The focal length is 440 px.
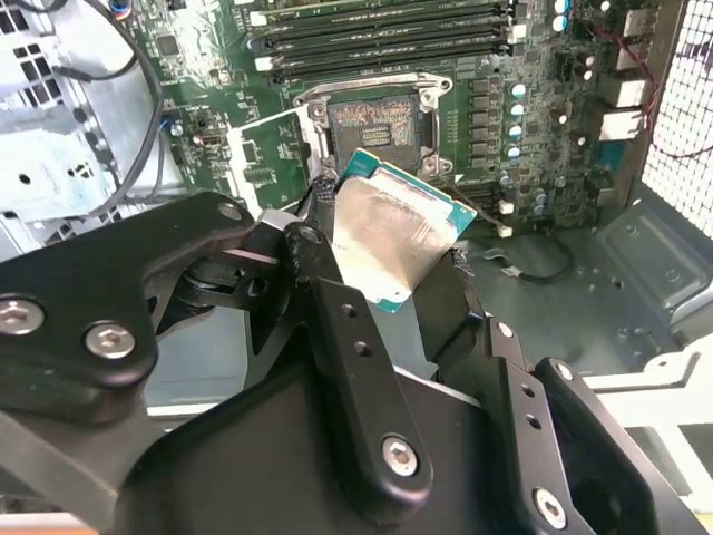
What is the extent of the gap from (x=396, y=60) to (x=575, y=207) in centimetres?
17.3

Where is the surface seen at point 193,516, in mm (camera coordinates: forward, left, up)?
(50, 18, -29)

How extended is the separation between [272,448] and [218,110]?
0.903 ft

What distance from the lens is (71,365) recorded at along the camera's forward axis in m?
0.055

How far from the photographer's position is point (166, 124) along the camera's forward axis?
0.979ft

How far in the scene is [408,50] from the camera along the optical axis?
268mm

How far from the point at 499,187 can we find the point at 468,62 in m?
0.089

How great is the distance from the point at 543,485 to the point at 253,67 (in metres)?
0.277

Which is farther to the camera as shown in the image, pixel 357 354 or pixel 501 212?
pixel 501 212

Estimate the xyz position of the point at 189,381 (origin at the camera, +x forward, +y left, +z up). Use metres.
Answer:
(0.255, 0.095, -0.067)

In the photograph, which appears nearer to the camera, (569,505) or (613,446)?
(569,505)

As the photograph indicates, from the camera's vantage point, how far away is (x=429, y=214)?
0.140 meters

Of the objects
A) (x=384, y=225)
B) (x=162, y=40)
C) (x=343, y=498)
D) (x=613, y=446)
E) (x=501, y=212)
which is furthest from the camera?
(x=501, y=212)

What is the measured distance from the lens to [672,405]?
0.754 feet

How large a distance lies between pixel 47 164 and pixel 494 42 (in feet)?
0.849

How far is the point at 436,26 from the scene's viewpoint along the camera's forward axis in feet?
0.850

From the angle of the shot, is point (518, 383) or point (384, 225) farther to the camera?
point (384, 225)

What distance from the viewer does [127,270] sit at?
7.3cm

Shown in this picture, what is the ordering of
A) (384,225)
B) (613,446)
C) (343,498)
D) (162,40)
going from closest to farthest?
1. (343,498)
2. (613,446)
3. (384,225)
4. (162,40)

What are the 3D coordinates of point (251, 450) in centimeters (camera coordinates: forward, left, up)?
(6.0, 1.4, -2.5)

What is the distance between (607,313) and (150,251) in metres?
0.266

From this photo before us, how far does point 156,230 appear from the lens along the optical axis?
8.5 cm

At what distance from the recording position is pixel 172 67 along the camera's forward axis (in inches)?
10.90
